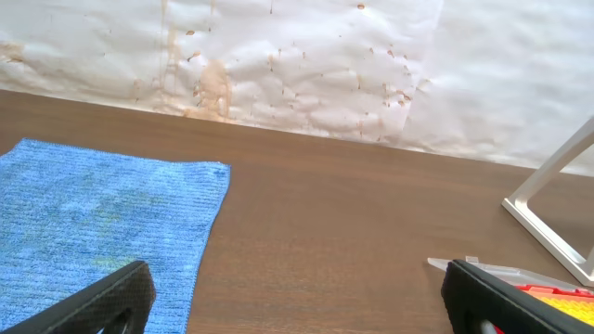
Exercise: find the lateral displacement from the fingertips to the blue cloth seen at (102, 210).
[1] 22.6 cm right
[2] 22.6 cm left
2
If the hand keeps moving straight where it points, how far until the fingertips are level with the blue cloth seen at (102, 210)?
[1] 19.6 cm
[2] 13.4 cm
1
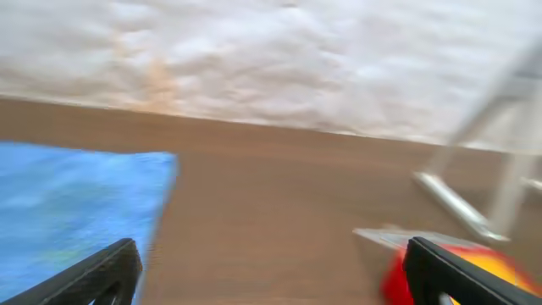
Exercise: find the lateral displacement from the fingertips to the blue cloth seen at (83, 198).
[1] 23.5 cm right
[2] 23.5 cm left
2
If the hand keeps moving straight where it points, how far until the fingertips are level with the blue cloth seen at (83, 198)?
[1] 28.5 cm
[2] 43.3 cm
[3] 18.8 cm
3
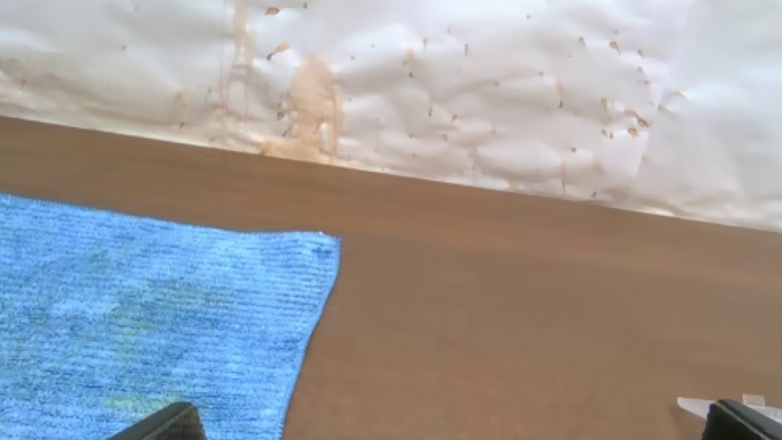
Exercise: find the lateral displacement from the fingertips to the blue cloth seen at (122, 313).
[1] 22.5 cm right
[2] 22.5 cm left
2
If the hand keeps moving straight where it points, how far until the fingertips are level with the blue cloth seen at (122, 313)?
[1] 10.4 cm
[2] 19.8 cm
2
